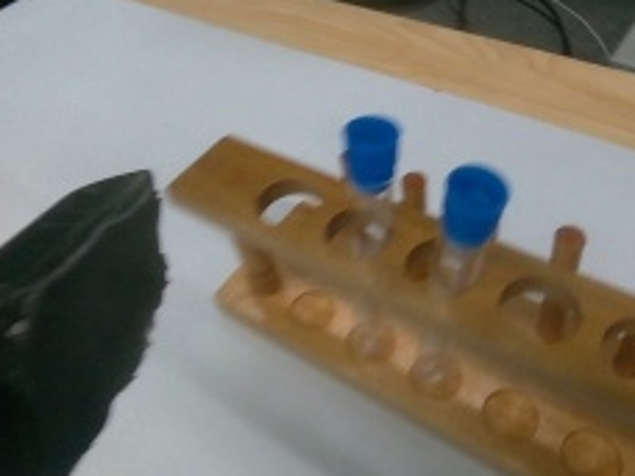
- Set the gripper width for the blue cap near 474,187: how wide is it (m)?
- about 0.014 m
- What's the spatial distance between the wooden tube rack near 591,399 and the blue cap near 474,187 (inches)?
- about 2.5 in
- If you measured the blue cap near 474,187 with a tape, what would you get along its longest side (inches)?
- about 0.8 in
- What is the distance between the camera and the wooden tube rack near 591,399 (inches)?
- about 6.2 in
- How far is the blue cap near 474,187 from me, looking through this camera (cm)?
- about 15.3 cm
